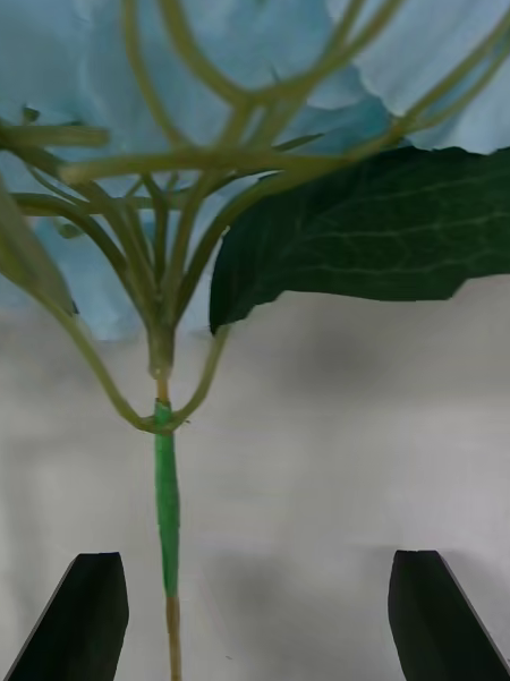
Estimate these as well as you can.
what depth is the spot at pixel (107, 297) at 13.7 centimetres.
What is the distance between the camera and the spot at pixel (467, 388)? 10.4 centimetres.
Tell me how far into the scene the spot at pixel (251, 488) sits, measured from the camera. 12.3 centimetres.
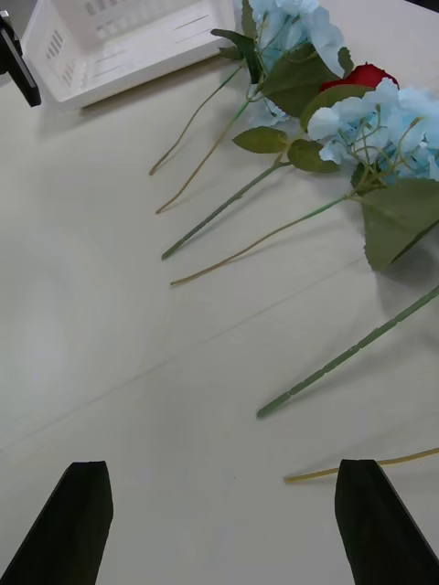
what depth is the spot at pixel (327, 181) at 39.8 centimetres.
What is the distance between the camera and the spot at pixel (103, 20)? 74.0 centimetres.
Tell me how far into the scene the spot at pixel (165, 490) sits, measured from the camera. 28.6 centimetres.
